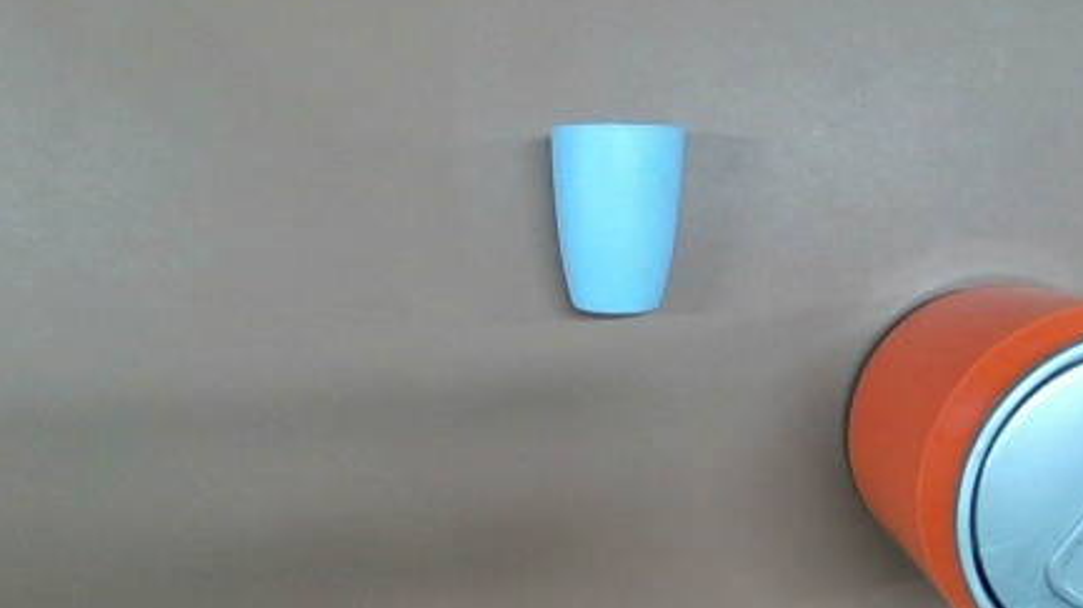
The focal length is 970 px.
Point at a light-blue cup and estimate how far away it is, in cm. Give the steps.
Position in the image: (619, 171)
Opposite edges: (617, 123), (617, 314)
Apparent size = 314 - 123 = 191 px
Actual size ≈ 10.7 cm
Depth = focal length × actual size / apparent size = 970 × 10.7 / 191 = 54.3 cm
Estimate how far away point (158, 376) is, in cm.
63.0
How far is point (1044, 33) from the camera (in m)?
0.576
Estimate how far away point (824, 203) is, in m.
0.599
